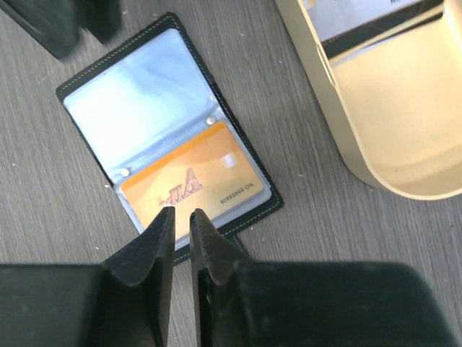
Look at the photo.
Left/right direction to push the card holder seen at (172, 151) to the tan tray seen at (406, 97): right.
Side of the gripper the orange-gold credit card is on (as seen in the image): right
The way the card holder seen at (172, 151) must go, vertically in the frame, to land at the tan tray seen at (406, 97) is up.
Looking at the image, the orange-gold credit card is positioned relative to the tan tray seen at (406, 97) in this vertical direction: down.
